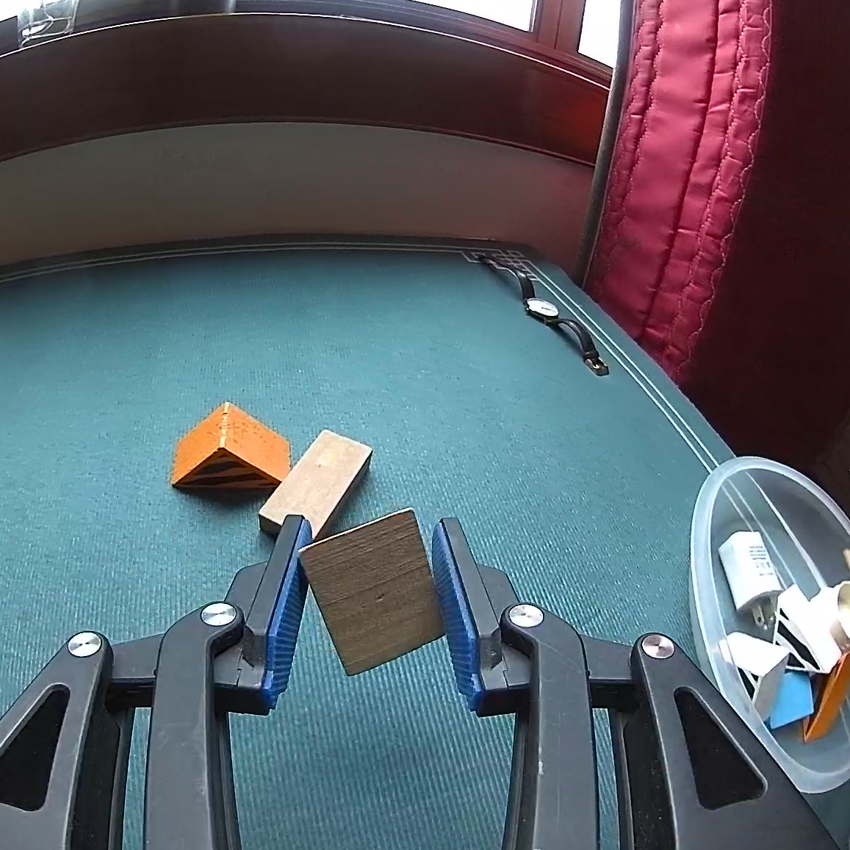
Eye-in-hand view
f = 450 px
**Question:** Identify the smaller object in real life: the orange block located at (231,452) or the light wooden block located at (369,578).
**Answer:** the light wooden block

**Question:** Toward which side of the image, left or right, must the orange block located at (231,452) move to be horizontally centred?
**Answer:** right

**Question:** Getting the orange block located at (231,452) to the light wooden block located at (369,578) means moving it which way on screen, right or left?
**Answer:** right

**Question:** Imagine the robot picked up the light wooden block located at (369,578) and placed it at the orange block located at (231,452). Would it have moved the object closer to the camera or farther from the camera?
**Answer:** farther

